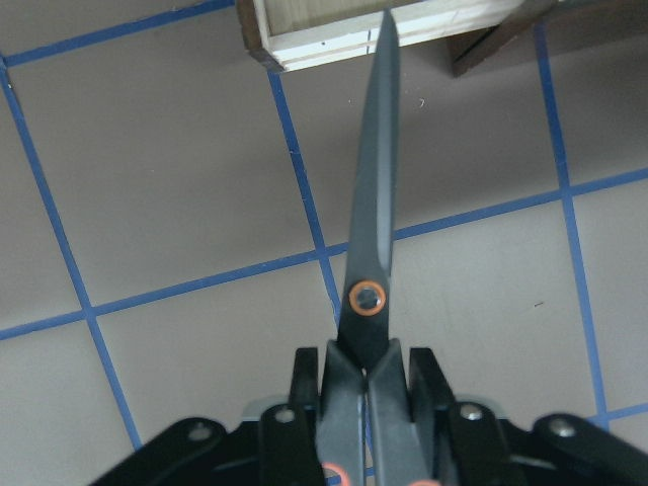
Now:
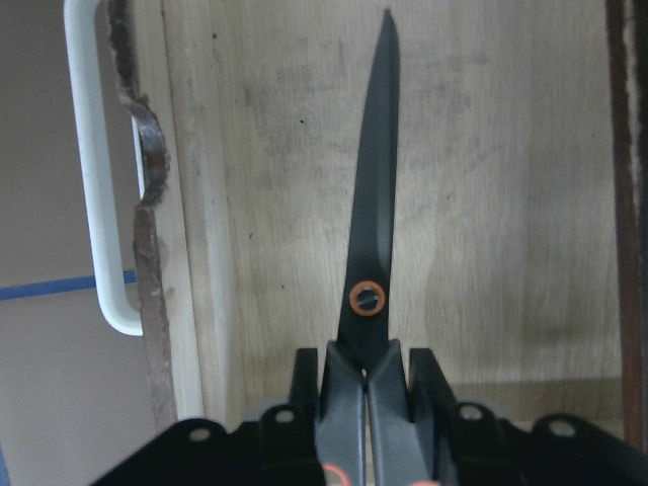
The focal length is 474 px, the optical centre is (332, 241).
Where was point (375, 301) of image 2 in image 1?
moved
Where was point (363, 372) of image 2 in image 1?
moved
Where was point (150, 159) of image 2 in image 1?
out of view
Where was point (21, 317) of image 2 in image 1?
[44, 79]
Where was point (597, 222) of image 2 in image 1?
out of view
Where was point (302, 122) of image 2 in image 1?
out of view
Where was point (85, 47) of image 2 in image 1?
out of view
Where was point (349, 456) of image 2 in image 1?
moved
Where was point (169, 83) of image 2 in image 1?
out of view
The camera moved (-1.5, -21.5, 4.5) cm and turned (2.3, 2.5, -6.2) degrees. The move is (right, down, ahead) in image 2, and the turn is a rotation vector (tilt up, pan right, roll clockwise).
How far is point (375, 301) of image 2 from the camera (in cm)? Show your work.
Same point in image 1: it moved, so can't triangulate
Depth ≈ 14.0 cm
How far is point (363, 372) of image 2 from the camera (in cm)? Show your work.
Same point in image 1: it moved, so can't triangulate
Depth ≈ 13.8 cm
